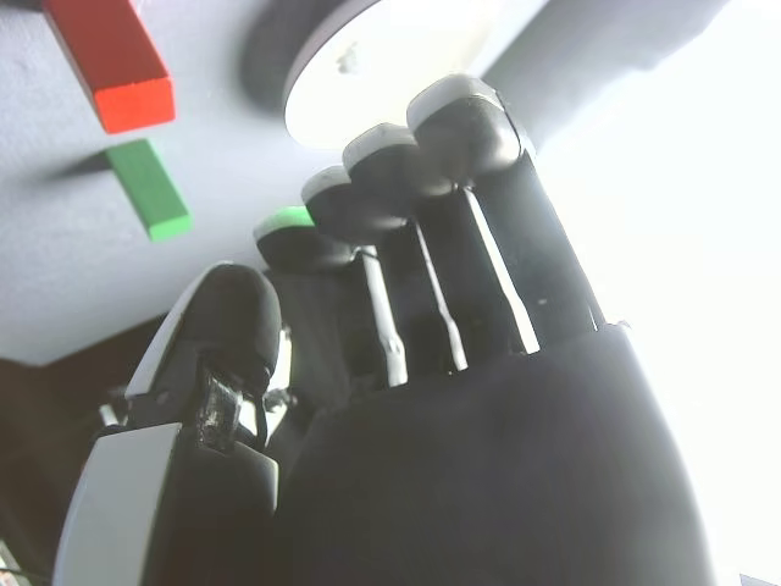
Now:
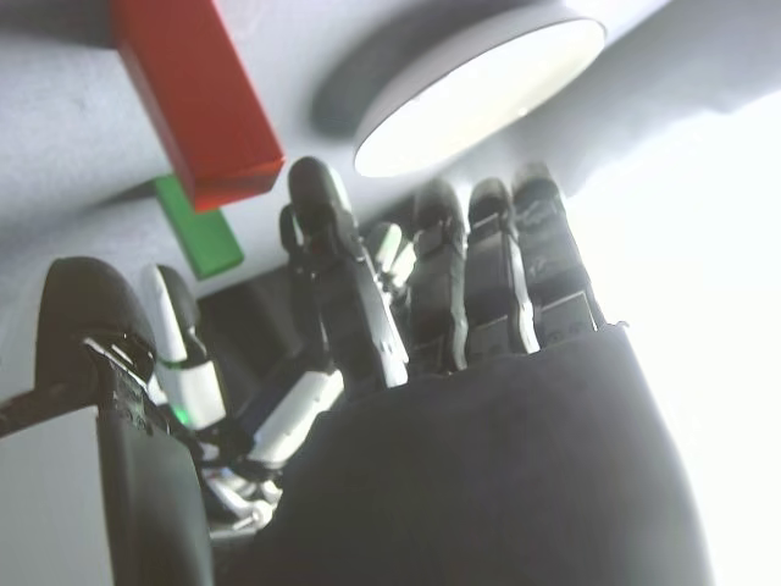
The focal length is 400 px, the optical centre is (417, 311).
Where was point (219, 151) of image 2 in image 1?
[113, 70]
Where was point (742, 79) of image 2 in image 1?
[658, 34]
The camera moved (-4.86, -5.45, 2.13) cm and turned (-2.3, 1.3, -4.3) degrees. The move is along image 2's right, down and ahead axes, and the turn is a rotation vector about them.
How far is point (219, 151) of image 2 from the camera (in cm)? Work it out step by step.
Same point in image 1: (113, 70)
Lens distortion: small
Corrected for the turn = (113, 70) rotated by (2.3, -1.3, 4.3) degrees = (110, 19)
Parallax in y = 19 - 151 = -132 px
Pixels from centre = 19 - 311 = -292 px
Depth = (focal length × move down - pixels from centre × move ahead) / parallax = (400 × (-5.45) - (-292) × 2.13) / (-132) = (-2180 - (-621.96)) / (-132) = -1558.04 / (-132) = 11.8 cm
